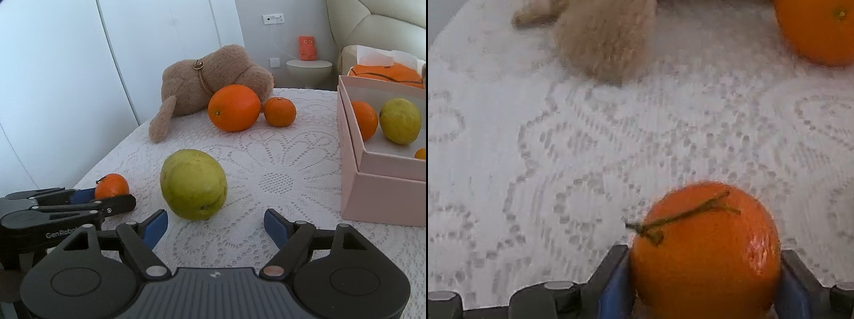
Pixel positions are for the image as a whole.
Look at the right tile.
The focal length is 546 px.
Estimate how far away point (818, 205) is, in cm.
20.3
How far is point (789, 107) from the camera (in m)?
0.26
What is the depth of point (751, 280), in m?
0.12
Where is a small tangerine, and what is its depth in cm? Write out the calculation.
Pixel: (705, 262)
Endpoints: (634, 279), (780, 245)
Apparent span = √((780 - 634)² + (279 - 245)²) = 150 px
Real span ≈ 3.7 cm
Depth = focal length × real span / apparent span = 546 × 3.7 / 150 = 13.5 cm
